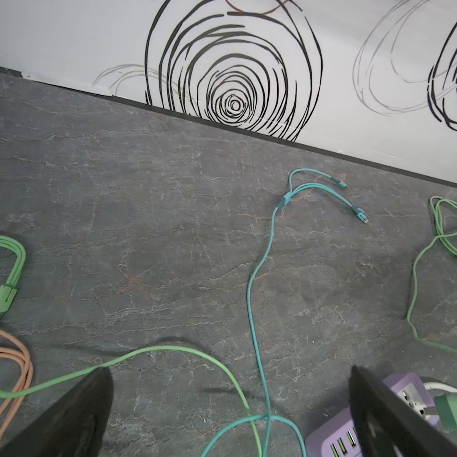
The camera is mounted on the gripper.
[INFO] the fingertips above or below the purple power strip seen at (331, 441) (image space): above
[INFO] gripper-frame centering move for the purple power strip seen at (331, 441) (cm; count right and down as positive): +10, +19
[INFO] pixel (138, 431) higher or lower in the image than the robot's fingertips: lower
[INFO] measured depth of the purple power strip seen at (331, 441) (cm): 25
